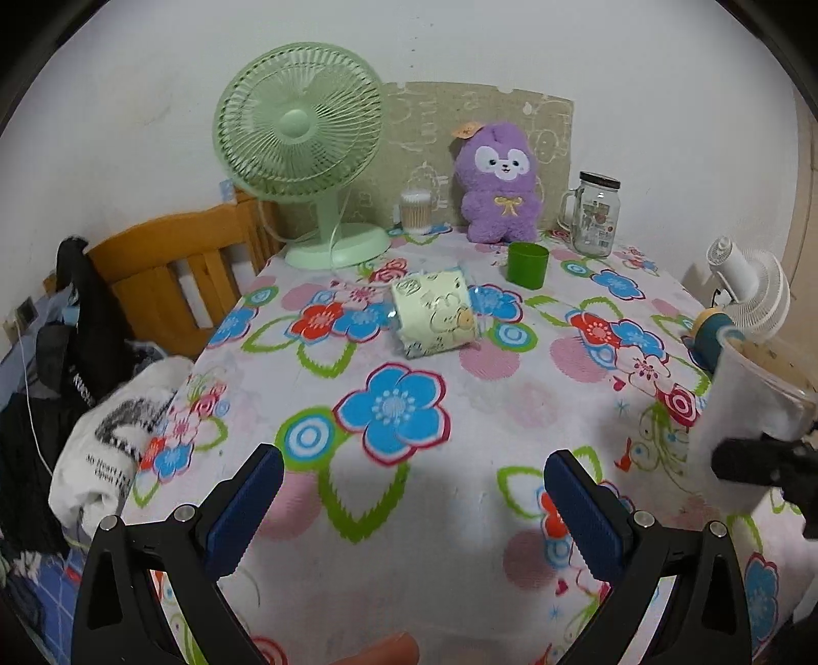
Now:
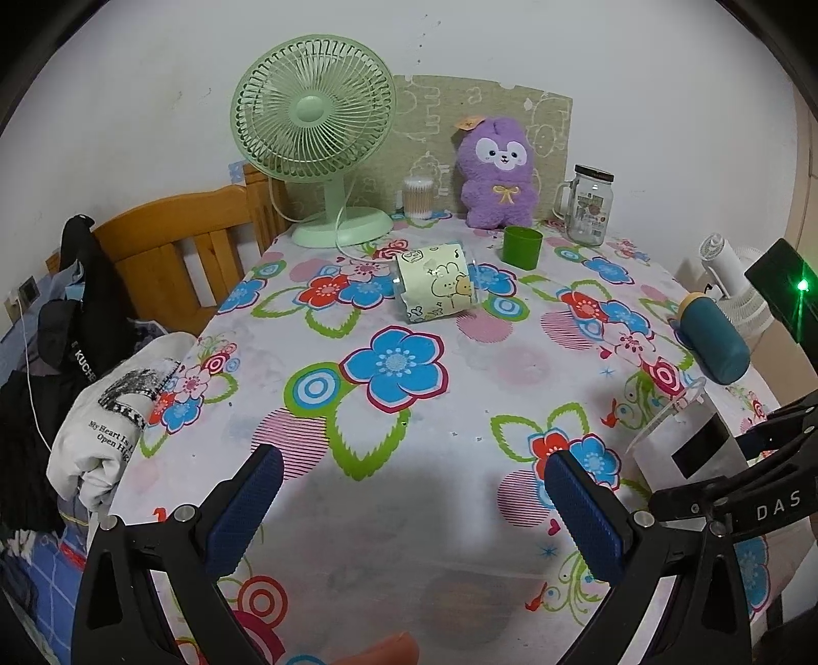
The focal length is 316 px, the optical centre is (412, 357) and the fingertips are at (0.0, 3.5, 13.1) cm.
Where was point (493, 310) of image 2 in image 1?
[498, 340]
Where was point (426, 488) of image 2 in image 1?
[427, 551]
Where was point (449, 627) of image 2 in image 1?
out of view
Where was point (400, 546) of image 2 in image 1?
[400, 611]
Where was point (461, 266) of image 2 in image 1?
[463, 297]
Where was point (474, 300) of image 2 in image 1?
[478, 330]
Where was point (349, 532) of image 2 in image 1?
[346, 596]
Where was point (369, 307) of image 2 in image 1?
[365, 340]
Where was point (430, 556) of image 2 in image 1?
[432, 621]
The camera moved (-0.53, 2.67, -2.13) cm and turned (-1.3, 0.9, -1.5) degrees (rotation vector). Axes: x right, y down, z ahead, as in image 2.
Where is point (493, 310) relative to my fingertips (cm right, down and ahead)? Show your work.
Same point in image 1: (498, 340)
Lens distortion: small
Corrected for the turn = (498, 340) rotated by (1.3, -0.9, 1.5) degrees = (493, 335)
Shift in y = 335 - 310 = 25 px
Pixels from centre = 335 - 357 = -22 px
Depth = (focal length * move down - pixels from centre * move ahead) / shift = (316 * 2.67 - (-22) * (-2.13)) / 25 = (843.72 - 46.86) / 25 = 796.86 / 25 = 31.9 cm
Right of the camera: about 8.5 cm
Down from the camera: about -4.9 cm
From the fingertips = (right, down, depth) - fingertips = (8.5, -4.9, 31.9) - (0.0, 3.5, 13.1) = (8.5, -8.4, 18.8) cm
If I closed now, would that point be between the fingertips? no
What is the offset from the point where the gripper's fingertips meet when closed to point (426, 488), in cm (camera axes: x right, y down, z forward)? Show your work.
Same point in image 1: (427, 551)
Lens distortion: too large to triangulate
Depth by eye: about 17.3 cm
Right of the camera: about 0.9 cm
Down from the camera: about 7.7 cm
From the fingertips = (right, down, depth) - fingertips = (0.9, 7.7, 17.3) - (0.0, 3.5, 13.1) = (0.9, 4.2, 4.2) cm
If I closed now, would that point be between the fingertips? no
